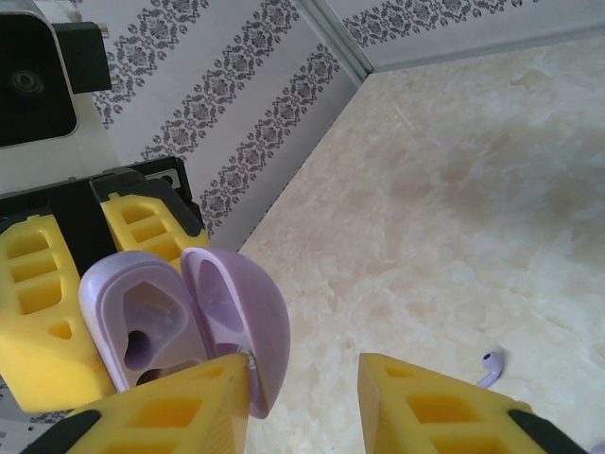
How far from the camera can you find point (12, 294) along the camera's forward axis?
9.9cm

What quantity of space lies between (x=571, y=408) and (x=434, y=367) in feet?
0.341

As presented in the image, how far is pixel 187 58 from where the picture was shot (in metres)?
0.659

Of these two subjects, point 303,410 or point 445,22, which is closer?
point 303,410

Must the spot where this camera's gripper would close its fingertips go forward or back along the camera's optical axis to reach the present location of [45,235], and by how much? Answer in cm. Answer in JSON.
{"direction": "forward", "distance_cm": 2.3}

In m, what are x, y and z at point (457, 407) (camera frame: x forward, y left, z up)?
(0.069, -0.029, -0.033)

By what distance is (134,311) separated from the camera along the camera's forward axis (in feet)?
0.282

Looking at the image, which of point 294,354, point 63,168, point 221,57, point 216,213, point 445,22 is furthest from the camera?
point 216,213

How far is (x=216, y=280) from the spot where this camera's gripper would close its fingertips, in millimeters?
32

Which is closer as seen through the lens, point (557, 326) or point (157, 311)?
point (157, 311)

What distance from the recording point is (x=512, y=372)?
28.7cm

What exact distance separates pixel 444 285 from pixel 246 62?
56.4 centimetres

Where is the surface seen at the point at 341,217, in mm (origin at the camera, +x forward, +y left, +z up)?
(555, -58, 21)

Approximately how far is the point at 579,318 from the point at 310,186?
462 mm

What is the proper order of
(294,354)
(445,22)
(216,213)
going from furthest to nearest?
(216,213) > (445,22) > (294,354)

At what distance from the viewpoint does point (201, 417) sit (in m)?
0.062

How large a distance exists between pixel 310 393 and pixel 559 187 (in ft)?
1.072

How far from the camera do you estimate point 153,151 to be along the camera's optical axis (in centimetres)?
67.2

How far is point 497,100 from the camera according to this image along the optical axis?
0.464m

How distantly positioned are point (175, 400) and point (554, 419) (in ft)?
0.941

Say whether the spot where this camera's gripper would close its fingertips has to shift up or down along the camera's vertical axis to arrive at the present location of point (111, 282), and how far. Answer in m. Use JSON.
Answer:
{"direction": "up", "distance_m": 0.024}

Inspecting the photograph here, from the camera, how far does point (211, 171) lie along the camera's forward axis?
0.731 meters

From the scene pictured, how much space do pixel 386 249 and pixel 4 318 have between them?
1.324 ft

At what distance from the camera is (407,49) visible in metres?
0.680

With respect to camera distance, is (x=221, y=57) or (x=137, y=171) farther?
(x=221, y=57)

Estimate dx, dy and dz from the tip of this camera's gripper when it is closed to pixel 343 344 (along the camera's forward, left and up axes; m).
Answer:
(0.324, -0.045, -0.092)

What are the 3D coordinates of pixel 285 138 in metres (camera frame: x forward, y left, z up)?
(0.787, 0.035, 0.195)
